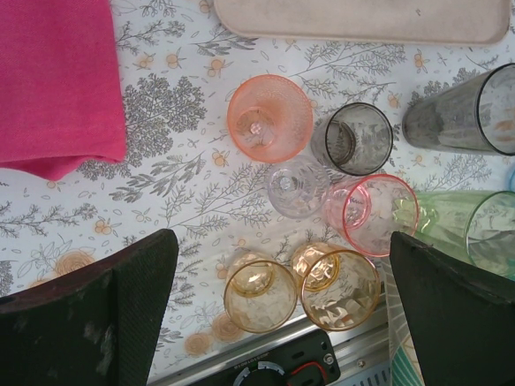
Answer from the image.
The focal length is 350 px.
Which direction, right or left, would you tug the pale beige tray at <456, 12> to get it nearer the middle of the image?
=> left
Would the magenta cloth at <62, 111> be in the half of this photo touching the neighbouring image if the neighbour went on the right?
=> no
